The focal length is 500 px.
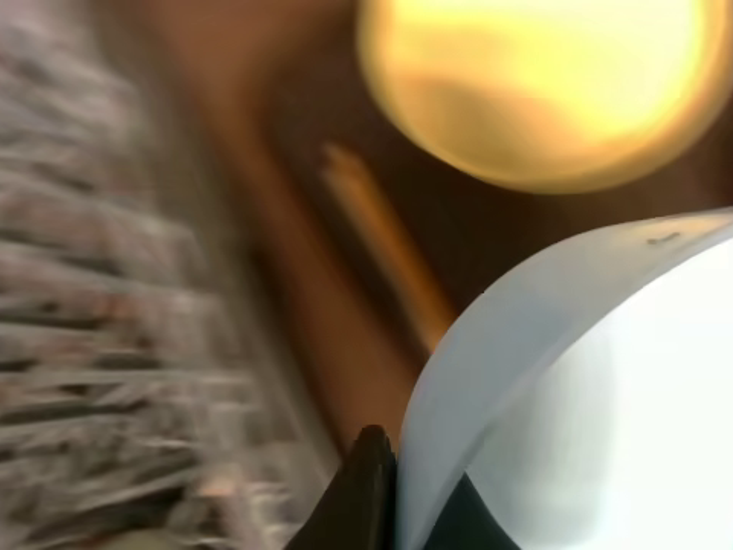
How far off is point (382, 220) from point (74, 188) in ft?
0.691

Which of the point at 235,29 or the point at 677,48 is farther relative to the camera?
the point at 235,29

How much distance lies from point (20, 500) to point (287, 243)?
0.218 metres

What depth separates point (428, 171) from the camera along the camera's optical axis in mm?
288

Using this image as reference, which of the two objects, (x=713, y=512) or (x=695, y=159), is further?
(x=695, y=159)

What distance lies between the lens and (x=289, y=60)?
1.073 ft

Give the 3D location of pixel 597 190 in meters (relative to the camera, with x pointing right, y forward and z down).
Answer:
(0.125, 0.262, -0.046)

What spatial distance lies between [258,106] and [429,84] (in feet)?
0.369

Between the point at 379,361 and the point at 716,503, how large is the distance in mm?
166

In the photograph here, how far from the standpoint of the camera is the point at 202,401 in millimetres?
284

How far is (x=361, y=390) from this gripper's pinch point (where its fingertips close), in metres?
0.182

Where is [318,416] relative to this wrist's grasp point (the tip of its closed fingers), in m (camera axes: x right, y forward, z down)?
(-0.030, 0.183, 0.045)

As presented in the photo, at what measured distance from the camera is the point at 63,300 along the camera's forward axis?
320 mm

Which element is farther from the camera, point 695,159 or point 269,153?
point 269,153

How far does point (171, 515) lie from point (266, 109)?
9.78 inches

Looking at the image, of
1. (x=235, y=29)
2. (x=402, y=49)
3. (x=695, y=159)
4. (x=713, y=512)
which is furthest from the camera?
(x=235, y=29)

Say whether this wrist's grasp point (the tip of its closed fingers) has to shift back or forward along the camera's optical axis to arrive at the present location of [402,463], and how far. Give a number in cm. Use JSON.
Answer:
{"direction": "back", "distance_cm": 1.7}

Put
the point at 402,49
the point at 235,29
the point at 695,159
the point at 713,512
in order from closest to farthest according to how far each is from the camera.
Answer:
the point at 713,512
the point at 695,159
the point at 402,49
the point at 235,29

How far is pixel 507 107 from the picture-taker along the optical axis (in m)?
0.282

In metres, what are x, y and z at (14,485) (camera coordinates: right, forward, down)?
(-0.208, 0.301, 0.124)

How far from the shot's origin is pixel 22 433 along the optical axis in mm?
306

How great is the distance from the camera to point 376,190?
29.4cm

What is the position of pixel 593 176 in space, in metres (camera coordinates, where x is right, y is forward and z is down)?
(0.123, 0.262, -0.053)

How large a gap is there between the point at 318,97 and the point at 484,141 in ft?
0.361

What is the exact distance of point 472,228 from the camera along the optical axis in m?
0.275

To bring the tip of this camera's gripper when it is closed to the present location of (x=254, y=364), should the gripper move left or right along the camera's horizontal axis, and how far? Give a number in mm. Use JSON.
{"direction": "left", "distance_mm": 68}

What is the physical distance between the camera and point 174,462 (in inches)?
11.03
